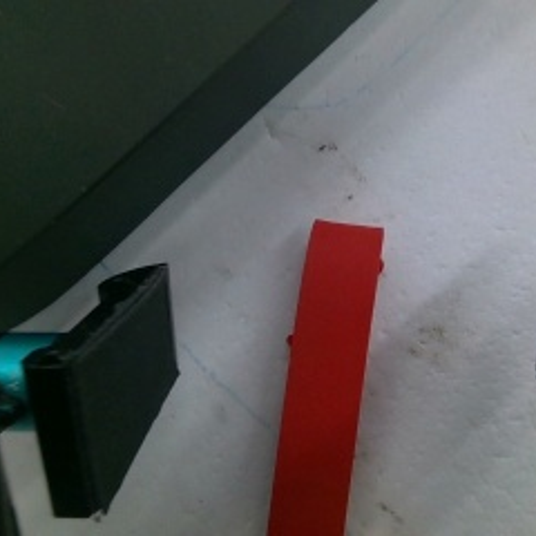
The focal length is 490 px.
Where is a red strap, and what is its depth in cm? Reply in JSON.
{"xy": [345, 264], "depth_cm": 10.5}
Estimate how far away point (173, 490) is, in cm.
11.0
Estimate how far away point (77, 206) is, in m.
0.090
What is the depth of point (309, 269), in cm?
10.5
